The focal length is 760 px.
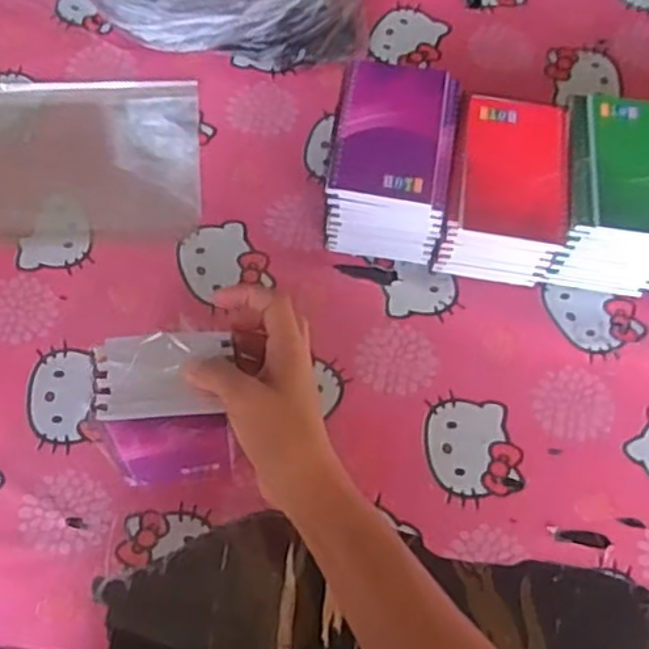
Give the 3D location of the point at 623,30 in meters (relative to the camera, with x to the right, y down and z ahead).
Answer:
(0.306, -0.302, 0.817)

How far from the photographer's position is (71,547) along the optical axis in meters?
0.547

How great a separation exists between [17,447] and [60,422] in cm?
3.7

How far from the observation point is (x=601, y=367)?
64.9 cm

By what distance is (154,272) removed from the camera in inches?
25.54

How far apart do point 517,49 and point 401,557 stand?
575 millimetres

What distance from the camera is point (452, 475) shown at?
59.8cm

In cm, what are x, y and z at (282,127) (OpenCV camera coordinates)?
(-4.2, -18.6, 72.7)

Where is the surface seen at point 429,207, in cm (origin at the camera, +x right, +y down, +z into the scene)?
(7.9, -8.9, 59.4)

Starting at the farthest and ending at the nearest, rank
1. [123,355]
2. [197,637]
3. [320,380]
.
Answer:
[320,380]
[197,637]
[123,355]

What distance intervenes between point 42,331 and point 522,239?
39.4cm

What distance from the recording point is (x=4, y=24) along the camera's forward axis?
0.758m

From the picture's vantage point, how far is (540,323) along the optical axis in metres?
0.663

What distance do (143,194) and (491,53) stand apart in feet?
1.249

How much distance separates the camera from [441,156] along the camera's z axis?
614mm

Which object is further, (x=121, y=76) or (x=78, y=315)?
(x=121, y=76)

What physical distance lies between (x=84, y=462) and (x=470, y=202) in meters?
0.362

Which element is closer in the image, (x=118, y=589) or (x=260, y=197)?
(x=118, y=589)

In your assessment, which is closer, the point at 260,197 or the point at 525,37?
the point at 260,197

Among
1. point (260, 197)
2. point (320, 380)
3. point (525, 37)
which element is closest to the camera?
point (320, 380)

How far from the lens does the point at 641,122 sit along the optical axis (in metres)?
0.645

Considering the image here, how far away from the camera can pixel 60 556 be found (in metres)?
0.544

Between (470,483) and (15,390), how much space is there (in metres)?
0.370
